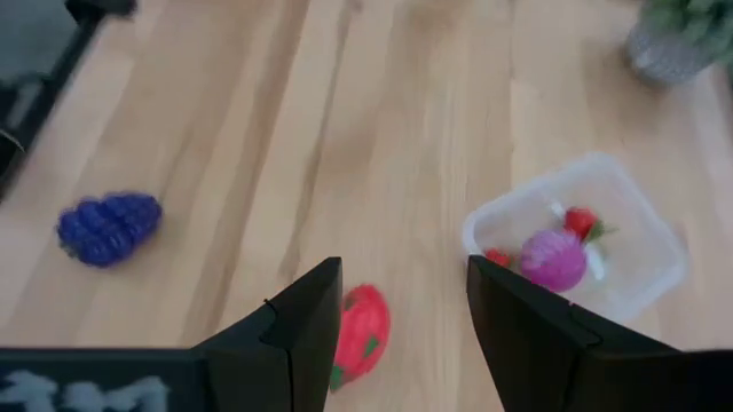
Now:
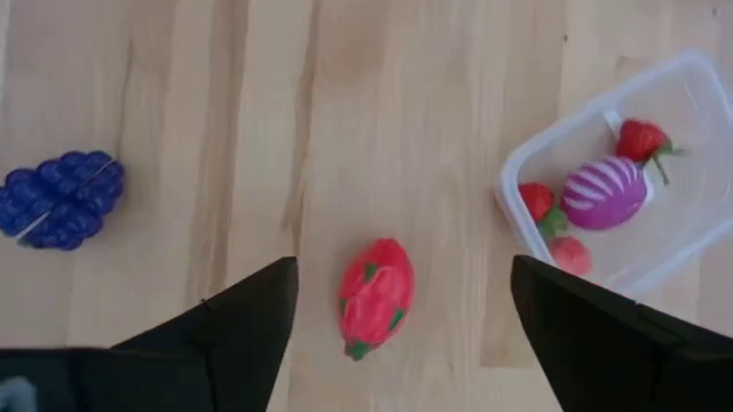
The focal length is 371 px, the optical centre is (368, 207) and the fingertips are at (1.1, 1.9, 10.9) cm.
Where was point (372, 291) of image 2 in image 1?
[352, 319]
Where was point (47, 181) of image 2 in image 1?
[107, 207]
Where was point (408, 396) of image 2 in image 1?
out of view
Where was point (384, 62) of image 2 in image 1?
[372, 157]
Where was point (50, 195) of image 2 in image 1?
[107, 215]
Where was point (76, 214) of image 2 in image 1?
[119, 234]
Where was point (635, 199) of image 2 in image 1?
[577, 261]
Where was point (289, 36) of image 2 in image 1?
[304, 135]
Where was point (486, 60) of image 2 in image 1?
[451, 161]
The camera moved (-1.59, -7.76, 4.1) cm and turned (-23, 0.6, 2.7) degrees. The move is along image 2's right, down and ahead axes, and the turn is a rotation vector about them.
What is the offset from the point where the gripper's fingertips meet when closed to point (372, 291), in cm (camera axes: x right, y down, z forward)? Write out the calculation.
In image 1: (352, 319)
Lens distortion: small
Without the rotation = (352, 319) rotated by (23, -0.6, -2.7) degrees = (350, 167)
Shift in y = 167 - 291 = -124 px
Pixels from centre = 167 - 207 = -40 px
Depth = (focal length * move down - pixels from centre * move ahead) / shift = (371 * (-7.76) - (-40) * 4.1) / (-124) = (-2878.96 - (-164)) / (-124) = -2714.96 / (-124) = 21.9 cm
Right of the camera = (x - centre x) * depth / focal length = (372 - 368) * 21.9 / 371 = 0.2 cm
Down from the camera = (y - centre y) * depth / focal length = (291 - 207) * 21.9 / 371 = 5.0 cm
Offset = (right, down, depth) - fingertips = (0.2, 5.0, 21.9) - (1.1, 1.9, 10.9) = (-0.9, 3.1, 11.0) cm
Between the fingers? no
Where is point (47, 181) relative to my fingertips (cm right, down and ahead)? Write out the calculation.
In image 1: (107, 207)
Lens distortion: small
Without the rotation = (107, 207) rotated by (23, -0.6, -2.7) degrees = (77, 63)
Shift in y = 63 - 181 = -118 px
Pixels from centre = 63 - 207 = -144 px
Depth = (focal length * move down - pixels from centre * move ahead) / shift = (371 * (-7.76) - (-144) * 4.1) / (-118) = (-2878.96 - (-590.4)) / (-118) = -2288.56 / (-118) = 19.4 cm
Right of the camera ~ -17.0 cm
Down from the camera ~ -1.4 cm
Offset = (right, down, depth) - fingertips = (-17.0, -1.4, 19.4) - (1.1, 1.9, 10.9) = (-18.1, -3.3, 8.5) cm
Between the fingers? no
